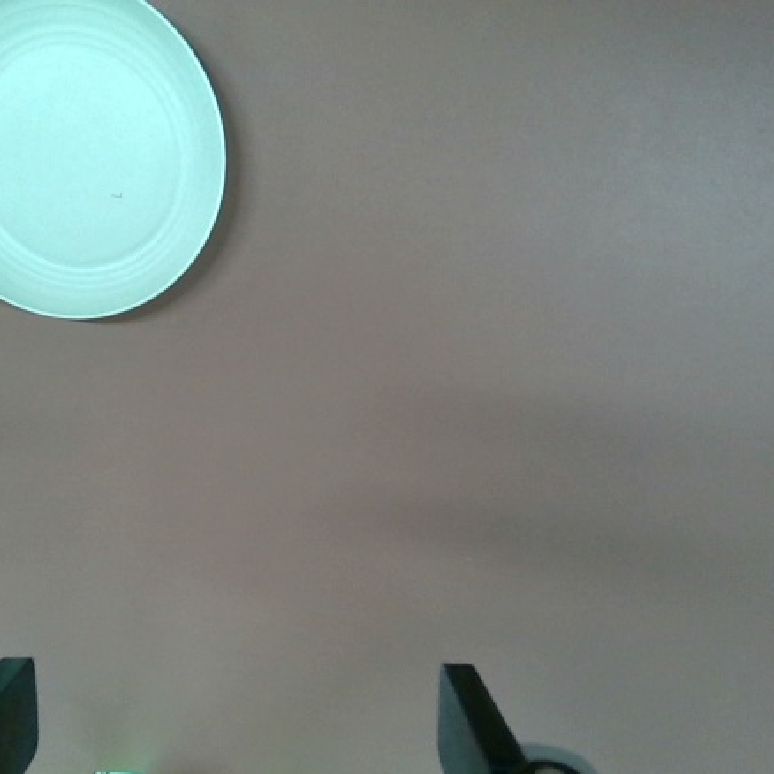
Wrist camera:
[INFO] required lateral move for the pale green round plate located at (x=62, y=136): Left.
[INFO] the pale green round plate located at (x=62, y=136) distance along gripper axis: 0.351 meters.
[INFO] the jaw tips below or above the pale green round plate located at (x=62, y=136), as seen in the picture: Below.
